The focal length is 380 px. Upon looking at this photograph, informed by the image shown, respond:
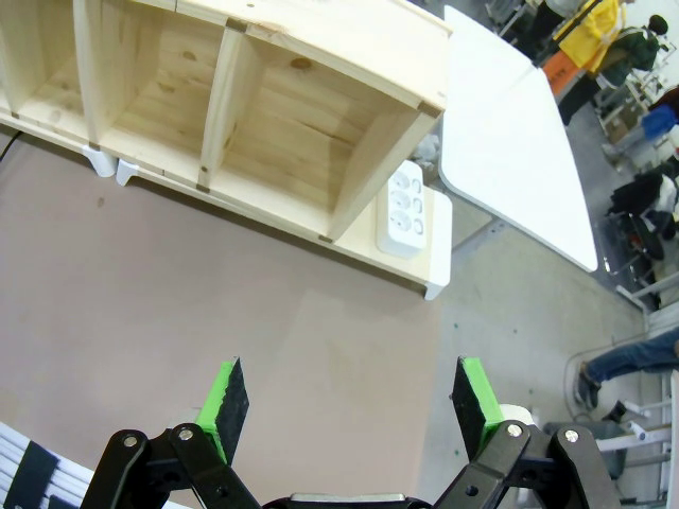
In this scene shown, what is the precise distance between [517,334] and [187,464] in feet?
7.148

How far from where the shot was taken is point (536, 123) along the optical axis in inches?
47.62

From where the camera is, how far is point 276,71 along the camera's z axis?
1.706 ft

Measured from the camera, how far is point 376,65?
31.6cm

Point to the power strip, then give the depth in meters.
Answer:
[408, 207], 0.605 meters

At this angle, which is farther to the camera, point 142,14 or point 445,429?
point 445,429

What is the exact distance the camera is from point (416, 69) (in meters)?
0.338

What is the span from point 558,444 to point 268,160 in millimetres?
545

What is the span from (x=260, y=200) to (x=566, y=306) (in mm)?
2413

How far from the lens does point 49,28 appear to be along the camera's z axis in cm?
39.0

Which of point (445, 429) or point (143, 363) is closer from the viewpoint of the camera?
point (143, 363)

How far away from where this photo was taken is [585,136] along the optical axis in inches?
144.25

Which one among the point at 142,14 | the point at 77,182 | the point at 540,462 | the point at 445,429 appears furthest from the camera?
the point at 445,429

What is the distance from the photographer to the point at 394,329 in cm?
60.7

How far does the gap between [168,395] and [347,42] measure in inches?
17.89

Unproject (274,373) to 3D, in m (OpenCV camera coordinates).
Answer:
(-0.090, 0.152, 0.506)

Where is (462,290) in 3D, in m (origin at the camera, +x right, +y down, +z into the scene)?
(0.639, 0.141, 1.937)

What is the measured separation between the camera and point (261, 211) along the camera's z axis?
0.527 m
